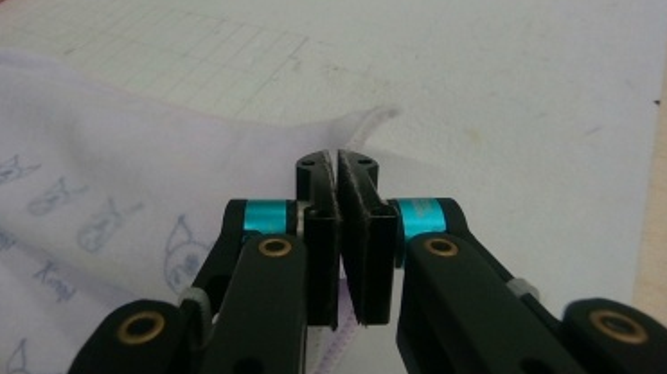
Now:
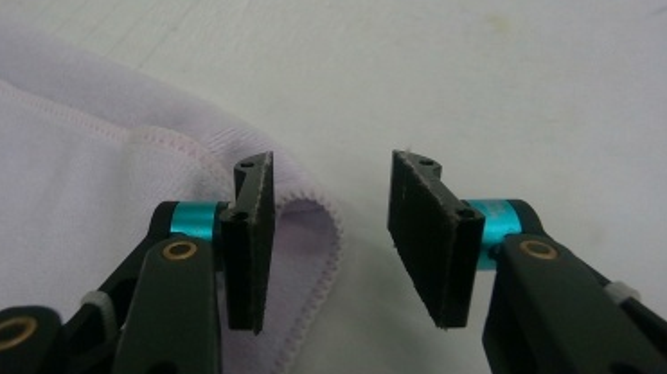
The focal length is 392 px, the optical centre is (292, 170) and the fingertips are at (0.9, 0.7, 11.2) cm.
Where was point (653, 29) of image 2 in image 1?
[587, 145]
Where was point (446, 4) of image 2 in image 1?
[434, 118]
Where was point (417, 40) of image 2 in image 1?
[412, 145]
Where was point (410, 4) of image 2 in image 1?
[407, 117]
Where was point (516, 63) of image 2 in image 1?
[487, 166]
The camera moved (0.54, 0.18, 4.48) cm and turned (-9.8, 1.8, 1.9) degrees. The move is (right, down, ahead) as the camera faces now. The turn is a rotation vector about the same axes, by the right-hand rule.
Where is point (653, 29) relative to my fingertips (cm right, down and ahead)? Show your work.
In image 1: (587, 145)
Lens distortion: small
With the camera's turn undone = (587, 145) rotated by (9.8, -1.8, -1.9) degrees = (574, 68)
Parallax in x = 574 - 653 = -79 px
Pixels from centre = 574 - 292 = 282 px
Depth = (focal length * move right - pixels from centre * move ahead) / parallax = (392 * 0.54 - 282 * 4.48) / (-79) = (211.68 - 1263.36) / (-79) = -1051.68 / (-79) = 13.3 cm
Right of the camera = (x - centre x) * depth / focal length = (653 - 292) * 13.3 / 392 = 12.2 cm
Down from the camera = (y - centre y) * depth / focal length = (29 - 170) * 13.3 / 392 = -4.8 cm
From the fingertips = (right, down, depth) - fingertips = (12.2, -4.8, 13.3) - (0.9, 0.7, 11.2) = (11.3, -5.5, 2.1) cm
Is that point where the fingertips would close? no
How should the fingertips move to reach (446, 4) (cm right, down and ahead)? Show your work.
In image 1: (434, 118)
Lens distortion: small
With the camera's turn undone = (434, 118) rotated by (9.8, -1.8, -1.9) degrees = (422, 44)
Parallax in y = 44 - 4 = 40 px
Pixels from centre = 44 - 170 = -126 px
Depth = (focal length * move down - pixels from centre * move ahead) / parallax = (392 * 0.18 - (-126) * 4.48) / 40 = (70.56 - (-564.48)) / 40 = 635.04 / 40 = 15.9 cm
Right of the camera = (x - centre x) * depth / focal length = (446 - 292) * 15.9 / 392 = 6.2 cm
Down from the camera = (y - centre y) * depth / focal length = (4 - 170) * 15.9 / 392 = -6.7 cm
From the fingertips = (right, down, depth) - fingertips = (6.2, -6.7, 15.9) - (0.9, 0.7, 11.2) = (5.3, -7.4, 4.7) cm
Is that point where the fingertips would close? no
